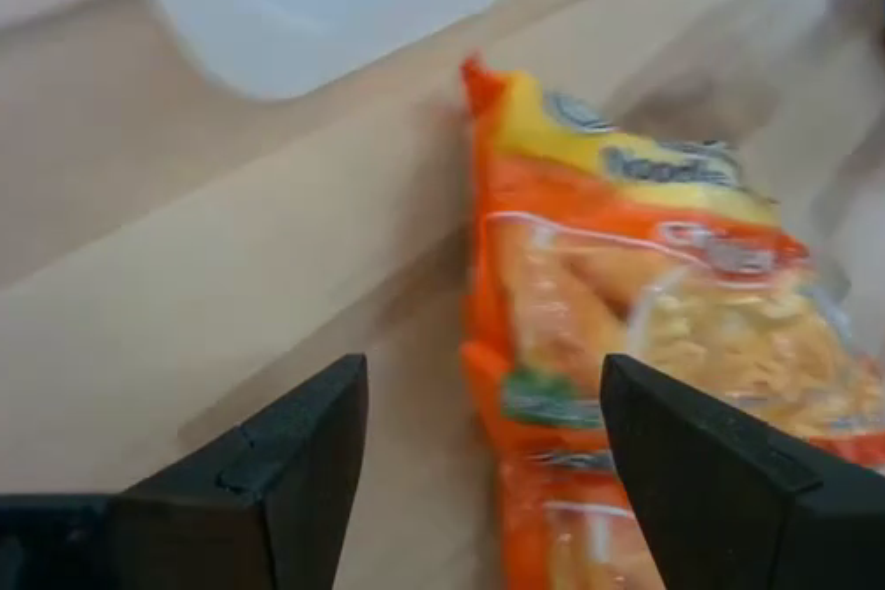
Input: By how much should the gripper move forward to bring its tips level with the orange packet at 640,309? I need it in meters. Just the number.
Output: 0.032
Input: Is the orange packet at 640,309 left or right of the gripper, and by how much? I need it in meters. Just the number. Count right as positive.
Output: +0.040
